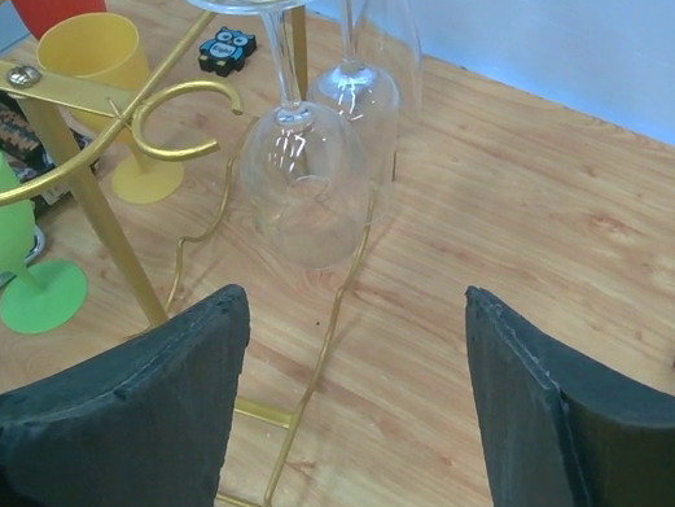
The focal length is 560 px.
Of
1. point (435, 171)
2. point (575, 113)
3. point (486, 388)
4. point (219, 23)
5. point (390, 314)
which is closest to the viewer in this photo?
point (486, 388)

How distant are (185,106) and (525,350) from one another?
0.628 metres

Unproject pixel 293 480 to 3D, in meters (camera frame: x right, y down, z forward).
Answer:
(-0.032, 0.171, 0.429)

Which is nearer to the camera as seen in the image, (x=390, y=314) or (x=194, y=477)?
(x=194, y=477)

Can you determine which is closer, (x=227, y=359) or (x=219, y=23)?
(x=227, y=359)

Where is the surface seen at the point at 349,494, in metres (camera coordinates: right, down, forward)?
(0.009, 0.180, 0.422)

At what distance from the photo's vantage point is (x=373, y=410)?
456 mm

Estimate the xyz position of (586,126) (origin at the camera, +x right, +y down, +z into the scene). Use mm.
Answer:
(292, -149, 626)

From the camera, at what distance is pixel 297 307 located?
0.509 meters

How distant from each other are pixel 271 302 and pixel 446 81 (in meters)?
0.361

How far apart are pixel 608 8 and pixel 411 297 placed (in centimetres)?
36.8

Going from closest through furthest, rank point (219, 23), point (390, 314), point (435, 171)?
point (390, 314)
point (435, 171)
point (219, 23)

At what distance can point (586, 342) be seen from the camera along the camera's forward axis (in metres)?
0.481

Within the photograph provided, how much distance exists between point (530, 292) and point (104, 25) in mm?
451

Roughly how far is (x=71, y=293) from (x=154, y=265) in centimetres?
7.5

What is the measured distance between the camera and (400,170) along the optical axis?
59.6 cm

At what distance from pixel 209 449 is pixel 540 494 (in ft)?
0.228

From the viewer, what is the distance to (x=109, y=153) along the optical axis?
0.619 m

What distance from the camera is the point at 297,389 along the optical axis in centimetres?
46.8

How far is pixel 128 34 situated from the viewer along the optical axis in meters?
0.485

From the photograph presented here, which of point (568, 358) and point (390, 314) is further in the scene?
point (390, 314)

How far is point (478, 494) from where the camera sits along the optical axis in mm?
417

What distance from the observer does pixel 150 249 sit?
548mm
